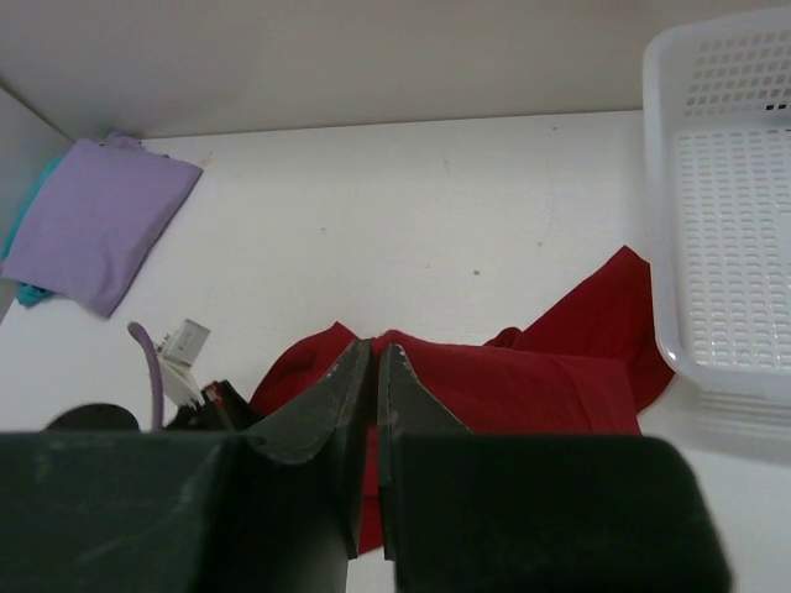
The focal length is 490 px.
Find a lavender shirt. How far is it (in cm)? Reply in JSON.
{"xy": [93, 229], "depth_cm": 68.3}
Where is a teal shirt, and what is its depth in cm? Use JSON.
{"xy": [22, 294], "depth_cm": 70.7}
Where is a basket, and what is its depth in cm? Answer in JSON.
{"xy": [661, 247], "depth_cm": 37.7}
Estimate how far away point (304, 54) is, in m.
0.572
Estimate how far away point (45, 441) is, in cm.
3.5
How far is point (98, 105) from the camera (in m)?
0.738
